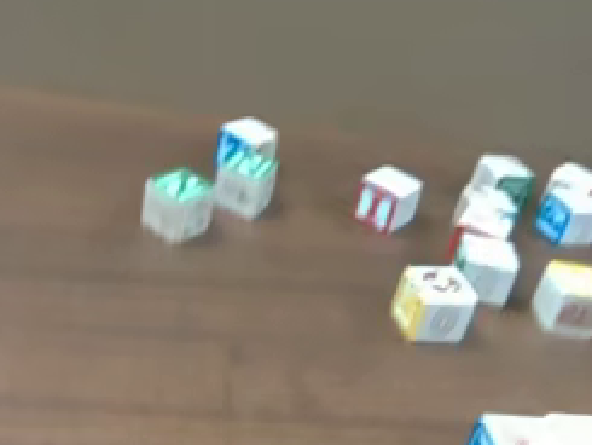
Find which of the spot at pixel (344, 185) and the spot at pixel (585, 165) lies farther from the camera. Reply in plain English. My answer is the spot at pixel (585, 165).
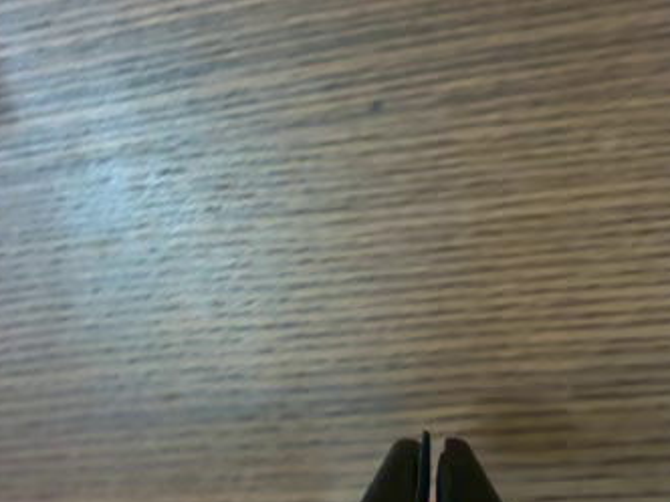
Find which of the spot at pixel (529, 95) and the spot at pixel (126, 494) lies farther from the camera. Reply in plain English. My answer is the spot at pixel (126, 494).
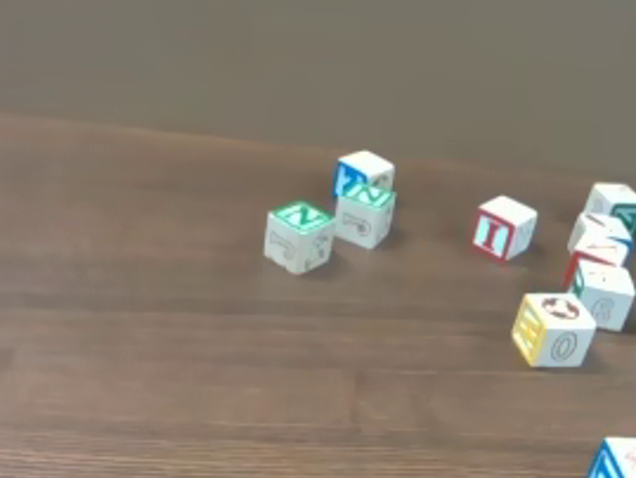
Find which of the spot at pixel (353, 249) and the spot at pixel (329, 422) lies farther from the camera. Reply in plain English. My answer is the spot at pixel (353, 249).
